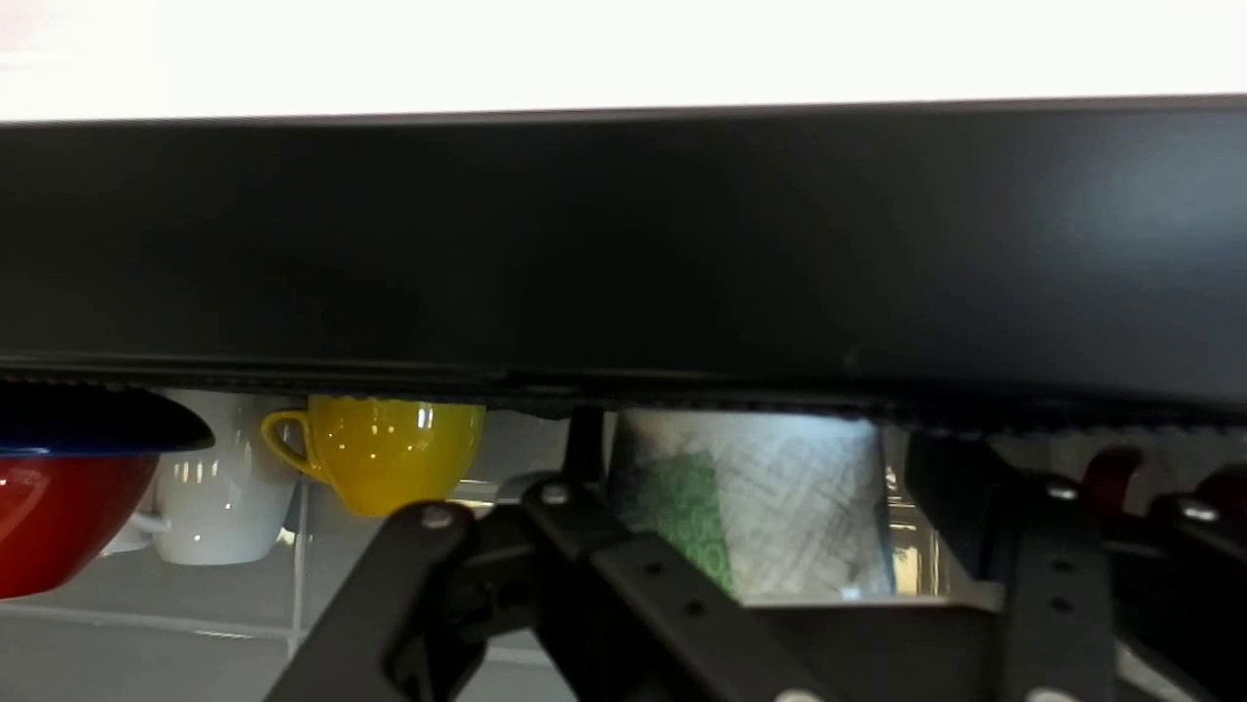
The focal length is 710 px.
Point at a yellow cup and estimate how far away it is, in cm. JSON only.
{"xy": [396, 448], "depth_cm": 38.3}
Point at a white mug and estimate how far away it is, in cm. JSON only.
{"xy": [220, 497], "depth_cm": 41.3}
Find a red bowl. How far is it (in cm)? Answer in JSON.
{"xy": [67, 516], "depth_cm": 24.0}
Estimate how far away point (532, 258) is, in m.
0.13
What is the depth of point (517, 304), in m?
0.13
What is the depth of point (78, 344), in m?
0.14
